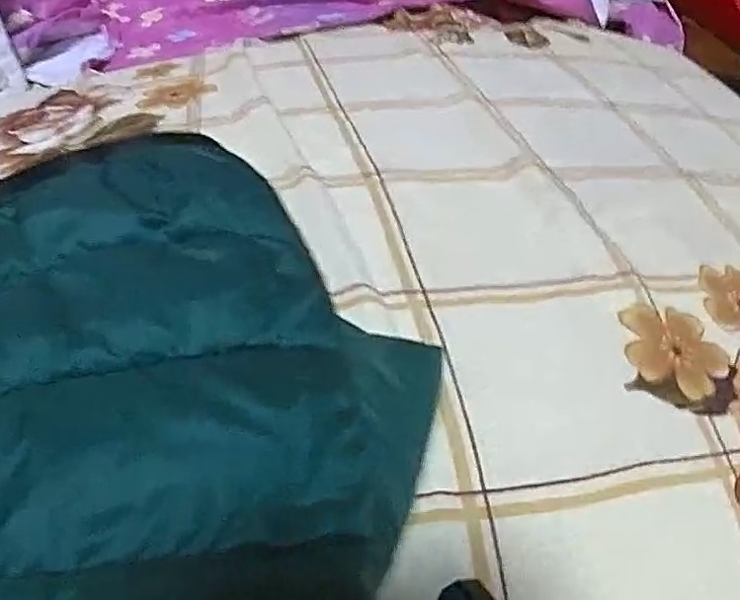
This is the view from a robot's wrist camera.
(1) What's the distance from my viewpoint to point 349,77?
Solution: around 436 mm
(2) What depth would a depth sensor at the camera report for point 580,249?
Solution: around 286 mm
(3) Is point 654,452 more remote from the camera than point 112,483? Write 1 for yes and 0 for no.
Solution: 1
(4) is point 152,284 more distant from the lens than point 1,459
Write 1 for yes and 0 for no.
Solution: 1
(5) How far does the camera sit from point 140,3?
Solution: around 695 mm
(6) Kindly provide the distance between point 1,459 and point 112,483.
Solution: around 28 mm
